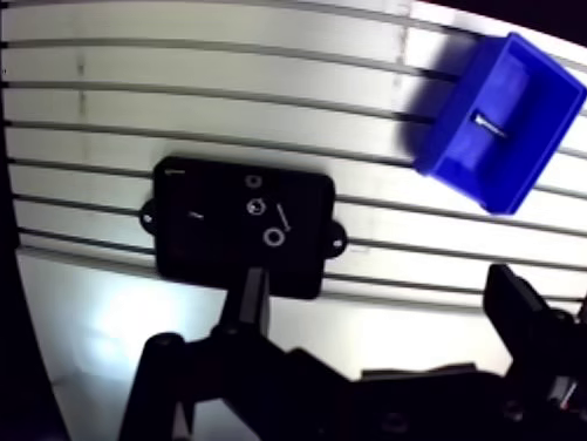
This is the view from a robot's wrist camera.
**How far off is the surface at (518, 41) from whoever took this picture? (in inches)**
Its depth is about 13.5 inches.

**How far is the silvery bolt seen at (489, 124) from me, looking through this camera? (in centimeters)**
43.3 centimeters, roughly.

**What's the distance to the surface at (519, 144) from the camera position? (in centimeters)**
42.7 centimeters from the camera.

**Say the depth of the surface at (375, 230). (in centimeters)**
50.6 centimeters, roughly.

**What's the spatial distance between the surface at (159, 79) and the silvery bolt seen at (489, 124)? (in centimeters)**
35.1 centimeters

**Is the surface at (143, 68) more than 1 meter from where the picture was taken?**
Nope

